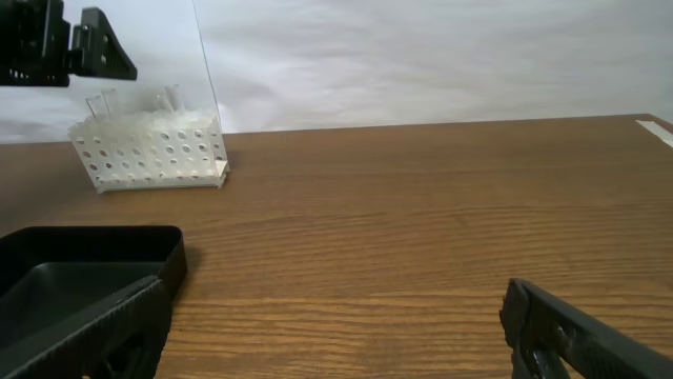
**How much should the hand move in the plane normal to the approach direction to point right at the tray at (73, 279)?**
Left 26.4 centimeters; down 16.3 centimeters.

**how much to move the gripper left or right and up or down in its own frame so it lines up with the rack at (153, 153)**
Left 24.4 centimeters; down 9.3 centimeters.

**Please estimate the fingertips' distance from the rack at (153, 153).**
43.0 centimeters.

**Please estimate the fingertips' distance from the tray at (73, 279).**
35.9 centimeters.

